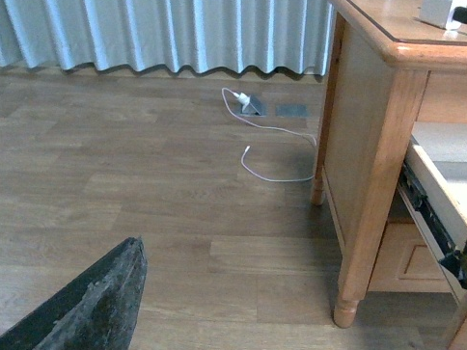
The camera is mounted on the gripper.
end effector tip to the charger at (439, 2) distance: 0.441 m
